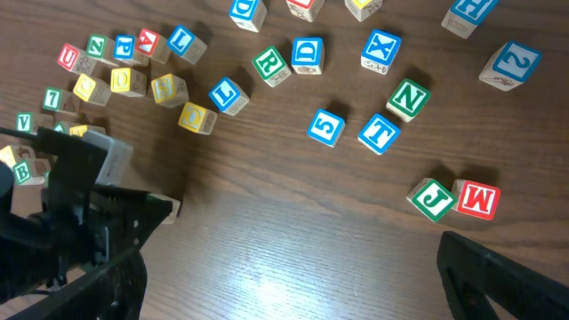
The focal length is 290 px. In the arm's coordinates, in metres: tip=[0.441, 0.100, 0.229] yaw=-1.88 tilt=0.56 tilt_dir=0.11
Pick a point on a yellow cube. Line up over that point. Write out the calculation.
Yellow cube: pixel (198, 118)
Where the gripper would land: (335, 206)
Offset right in the picture ~ -0.154 m
Offset up in the picture ~ 0.100 m
Picture right, in the arm's axes = (cos(yaw), sin(yaw)) = (cos(-1.88), sin(-1.88)) = (-0.304, -0.953)
Picture up, in the arm's axes = (-sin(yaw), cos(yaw)) = (0.953, -0.304)
Move = offset right * picture right + offset up * picture up = -0.154 * (-0.304, -0.953) + 0.100 * (0.953, -0.304) = (0.142, 0.116) m
New position = tip + move = (0.441, 0.100) + (0.142, 0.116) = (0.583, 0.216) m
Length of the move = sqrt(0.142**2 + 0.116**2) = 0.183 m
Lined up to begin with (within 0.02 m)? 0.183 >= 0.02, so no
